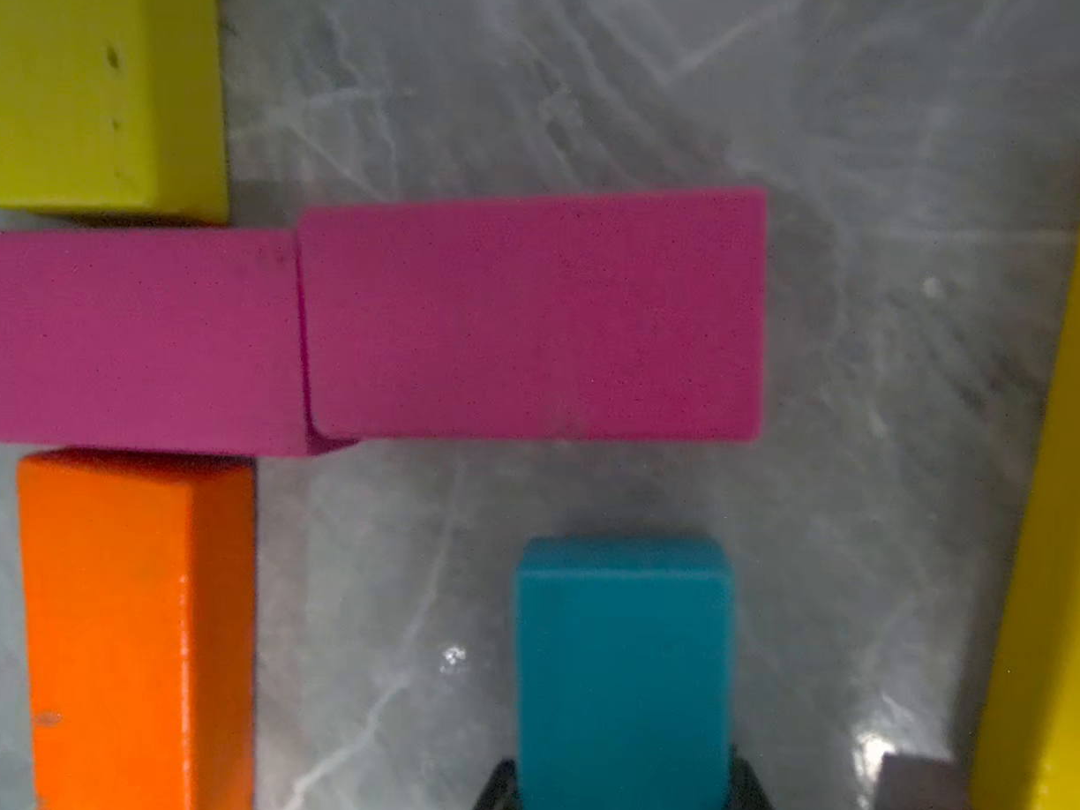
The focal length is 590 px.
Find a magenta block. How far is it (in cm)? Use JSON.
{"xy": [547, 316], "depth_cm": 7.5}
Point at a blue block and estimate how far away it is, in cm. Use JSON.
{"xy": [623, 610], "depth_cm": 7.7}
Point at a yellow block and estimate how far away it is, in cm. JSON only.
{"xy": [88, 43], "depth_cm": 7.8}
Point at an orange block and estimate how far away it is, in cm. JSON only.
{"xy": [135, 525], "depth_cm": 8.8}
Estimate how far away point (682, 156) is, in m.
0.083
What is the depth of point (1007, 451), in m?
0.083
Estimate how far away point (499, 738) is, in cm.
10.0
